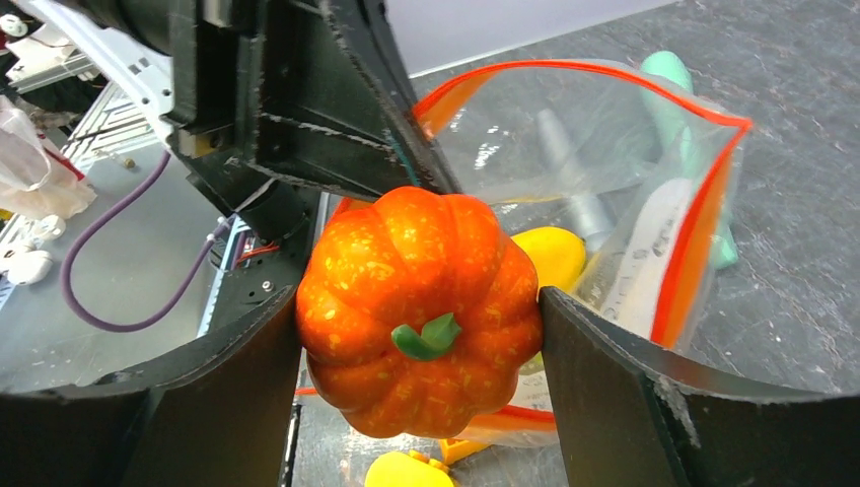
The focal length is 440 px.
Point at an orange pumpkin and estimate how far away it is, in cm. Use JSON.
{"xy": [419, 314], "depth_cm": 12.0}
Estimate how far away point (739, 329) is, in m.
0.302
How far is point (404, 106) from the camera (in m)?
0.158
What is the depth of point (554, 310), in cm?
12.7
